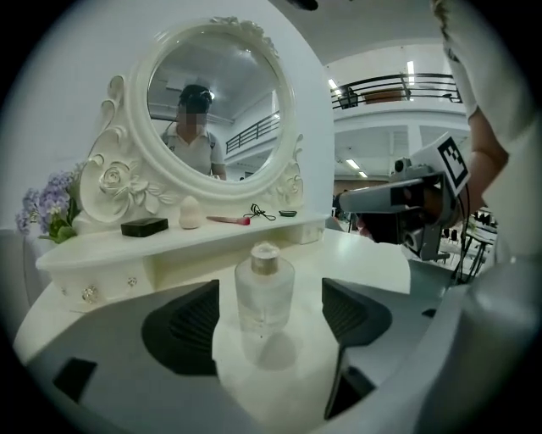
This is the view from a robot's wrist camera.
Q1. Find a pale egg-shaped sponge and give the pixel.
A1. (190,212)

